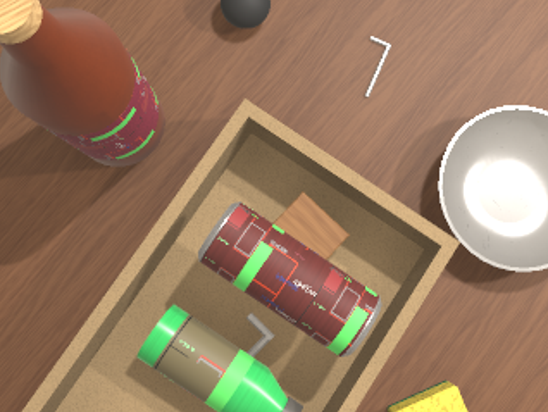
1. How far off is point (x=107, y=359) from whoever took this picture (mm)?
669 millimetres
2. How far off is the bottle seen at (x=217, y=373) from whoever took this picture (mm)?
620 millimetres
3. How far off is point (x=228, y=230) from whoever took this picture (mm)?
573 millimetres
